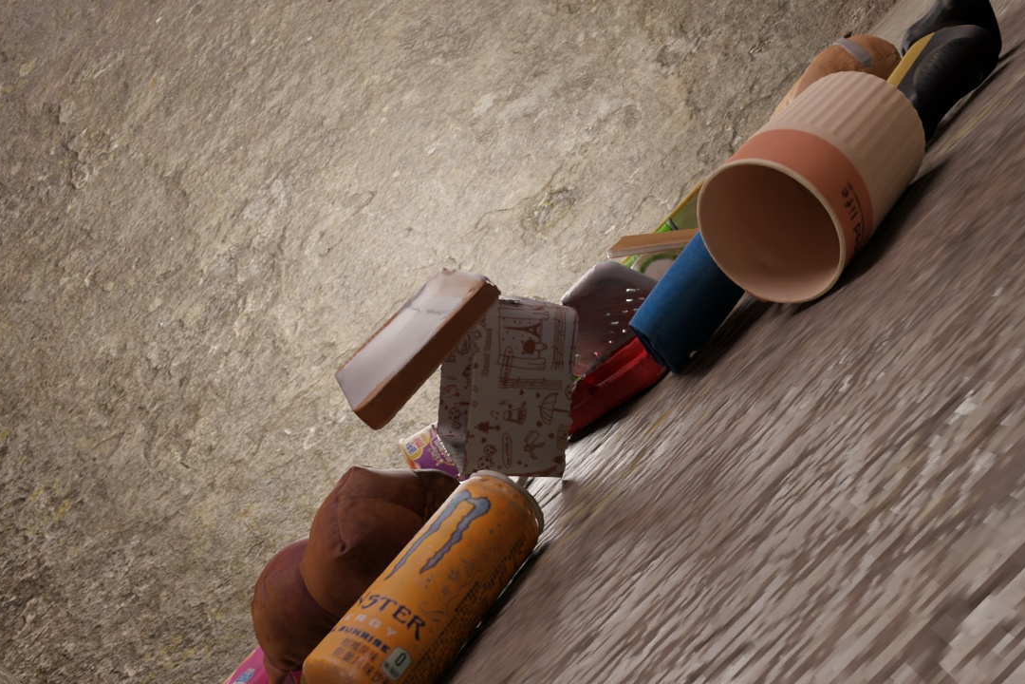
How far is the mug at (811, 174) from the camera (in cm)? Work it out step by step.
Opposite edges: (725, 274), (905, 94)
Physical span ≈ 13.8 cm
Span in the image = √((905 - 725)² + (274 - 94)²) = 255 px
Focal length ≈ 870 px
Distance from the camera = focal length · physical span / span in the image = 870 · 13.8 / 255 = 47.1 cm
